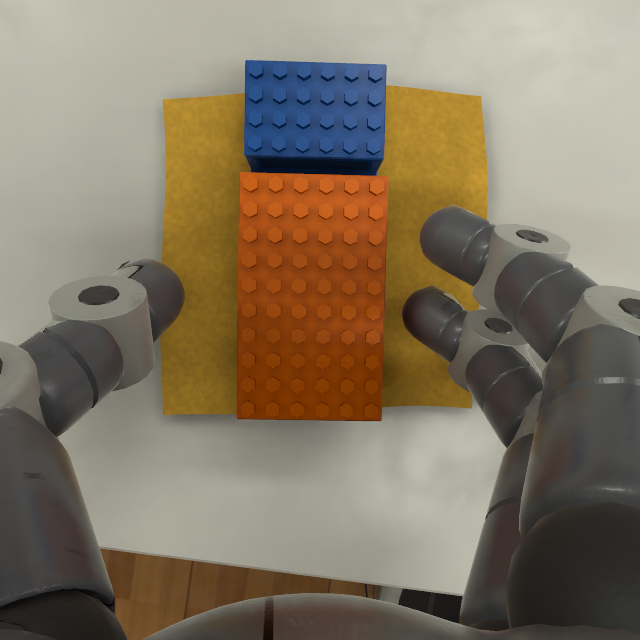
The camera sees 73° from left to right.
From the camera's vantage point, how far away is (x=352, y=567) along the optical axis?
202mm

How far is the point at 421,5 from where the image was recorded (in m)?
0.190

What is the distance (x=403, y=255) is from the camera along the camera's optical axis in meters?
0.191

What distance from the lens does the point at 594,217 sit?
7.72 inches

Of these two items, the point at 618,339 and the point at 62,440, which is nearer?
the point at 618,339

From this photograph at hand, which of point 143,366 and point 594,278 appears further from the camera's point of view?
point 594,278

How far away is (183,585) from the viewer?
1020mm

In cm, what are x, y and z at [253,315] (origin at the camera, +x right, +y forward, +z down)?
(-2.1, 13.7, -0.1)

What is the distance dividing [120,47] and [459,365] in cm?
19.5

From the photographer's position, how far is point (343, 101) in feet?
0.477

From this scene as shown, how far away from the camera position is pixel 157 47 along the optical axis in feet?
0.619

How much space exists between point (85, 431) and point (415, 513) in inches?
6.18

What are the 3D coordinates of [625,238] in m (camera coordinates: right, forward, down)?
(0.140, 0.197, -0.037)

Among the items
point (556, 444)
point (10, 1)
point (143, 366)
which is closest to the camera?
point (556, 444)

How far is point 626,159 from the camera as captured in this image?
0.640 feet

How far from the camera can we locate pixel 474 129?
0.616 ft

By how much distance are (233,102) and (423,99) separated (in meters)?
0.082

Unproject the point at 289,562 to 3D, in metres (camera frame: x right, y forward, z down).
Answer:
(-0.014, 0.201, 0.113)

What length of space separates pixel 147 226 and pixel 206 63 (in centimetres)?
7.6

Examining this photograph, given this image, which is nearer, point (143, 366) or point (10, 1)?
point (143, 366)

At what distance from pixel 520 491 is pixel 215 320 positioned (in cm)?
14.0

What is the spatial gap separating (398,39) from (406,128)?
40 mm

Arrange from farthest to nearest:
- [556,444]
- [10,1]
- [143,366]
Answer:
[10,1], [143,366], [556,444]
